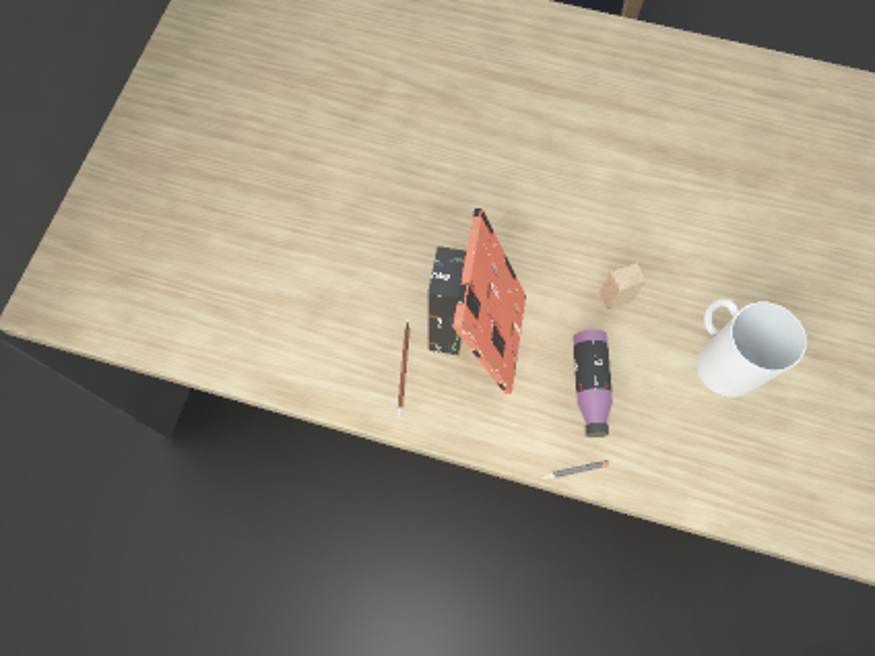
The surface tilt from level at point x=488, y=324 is 69 degrees.
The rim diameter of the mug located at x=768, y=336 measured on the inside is 8.7 cm.
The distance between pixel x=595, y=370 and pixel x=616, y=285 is 12.0 cm.
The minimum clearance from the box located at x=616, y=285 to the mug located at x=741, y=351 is 8.7 cm.
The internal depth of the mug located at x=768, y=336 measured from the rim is 11.2 cm.
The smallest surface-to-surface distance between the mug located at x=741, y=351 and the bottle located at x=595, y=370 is 12.7 cm.
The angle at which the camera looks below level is 67 degrees.
